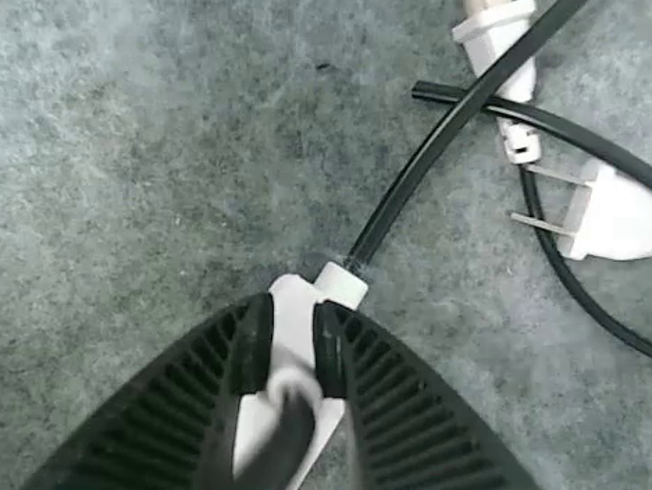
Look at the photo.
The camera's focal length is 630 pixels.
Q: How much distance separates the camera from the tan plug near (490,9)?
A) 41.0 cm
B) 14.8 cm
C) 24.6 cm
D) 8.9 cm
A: B)
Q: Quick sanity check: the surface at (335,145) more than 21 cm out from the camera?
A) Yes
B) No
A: B)
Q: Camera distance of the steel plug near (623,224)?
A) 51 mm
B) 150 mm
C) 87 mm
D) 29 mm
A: B)
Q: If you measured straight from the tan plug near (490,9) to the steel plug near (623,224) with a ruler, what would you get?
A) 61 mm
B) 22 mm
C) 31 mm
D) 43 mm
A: A)
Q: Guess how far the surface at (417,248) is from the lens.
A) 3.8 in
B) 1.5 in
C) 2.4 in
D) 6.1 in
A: D)
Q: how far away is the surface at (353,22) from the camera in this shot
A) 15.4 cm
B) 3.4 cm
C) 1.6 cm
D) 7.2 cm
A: A)
